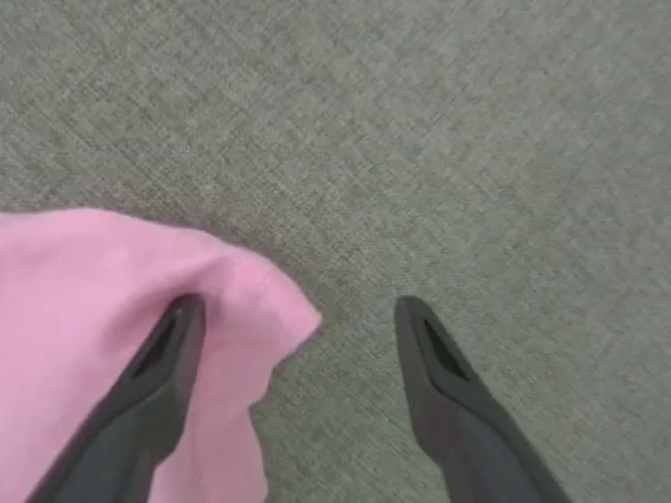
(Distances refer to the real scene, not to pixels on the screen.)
I want to know how far point 37,430 is from point 655,132. Reply in plain English.
Answer:
Roughly 7.5 inches.
If I'm looking through this camera, how far away is point 625,166? Reply in plain English.
Answer:
That's 6.2 inches.
Which is the more faraway one, point 233,21 or point 597,318? Reply in plain English.
Answer:
Point 597,318, I'd say.
Compared with point 655,132, is point 70,400 farther from the camera?
Answer:
no
Which is nearer to the camera, would you say: point 37,430 or point 493,34? Reply in plain English.
Answer:
Going with point 37,430.
